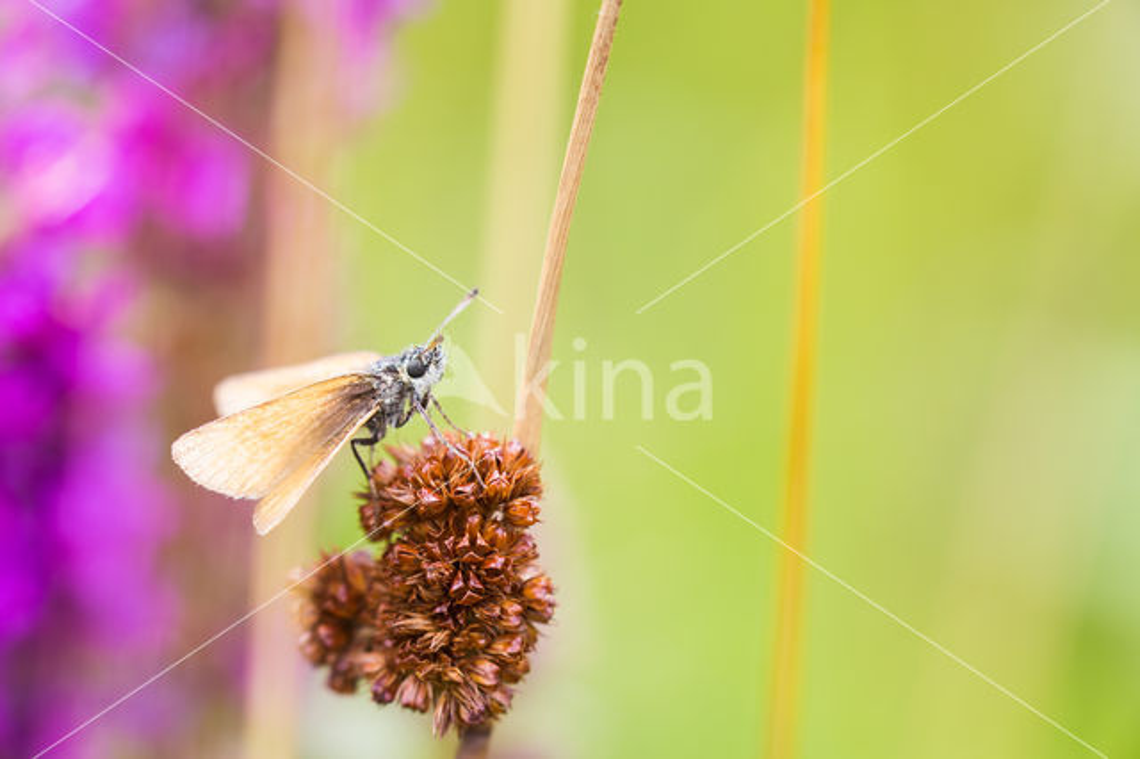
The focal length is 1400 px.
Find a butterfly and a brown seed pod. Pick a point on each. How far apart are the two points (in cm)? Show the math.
Butterfly: pixel (310, 423), depth ~ 9.2 cm
Brown seed pod: pixel (446, 581), depth ~ 7.9 cm
Gap across the image ~ 1.3 cm
Depth gap = 9.2 - 7.9 = 1.3 cm
Total distance = sqrt(gap across the image**2 + depth gap**2) = sqrt(1.3**2 + 1.3**2) = 1.8 cm
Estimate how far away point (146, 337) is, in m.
0.099
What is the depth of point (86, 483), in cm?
9.3
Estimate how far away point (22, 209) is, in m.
0.094
